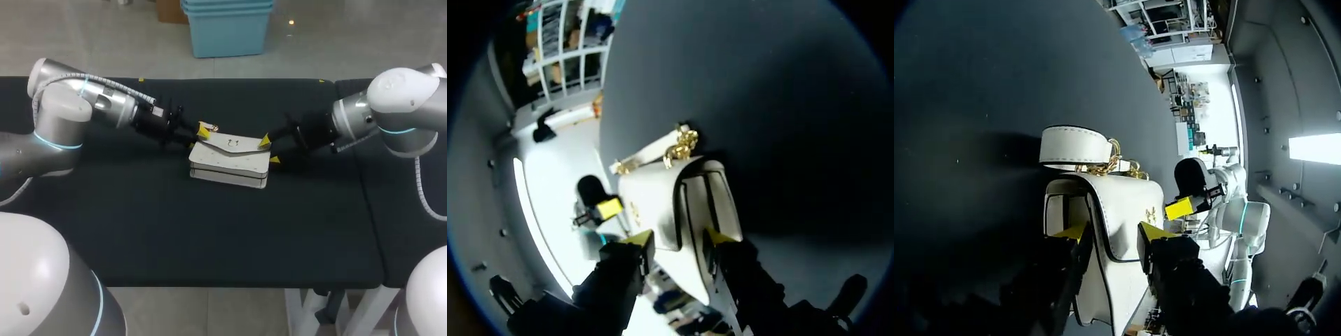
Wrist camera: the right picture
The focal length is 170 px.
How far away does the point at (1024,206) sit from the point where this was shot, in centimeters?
approximately 10.0 centimeters
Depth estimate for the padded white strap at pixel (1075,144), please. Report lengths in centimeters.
approximately 8.3 centimeters
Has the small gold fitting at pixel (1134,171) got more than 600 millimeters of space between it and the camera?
no
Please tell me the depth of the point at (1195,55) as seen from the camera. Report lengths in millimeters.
approximately 3448 millimeters
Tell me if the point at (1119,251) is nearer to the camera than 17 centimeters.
yes
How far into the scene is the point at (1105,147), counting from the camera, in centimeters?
approximately 9.9 centimeters
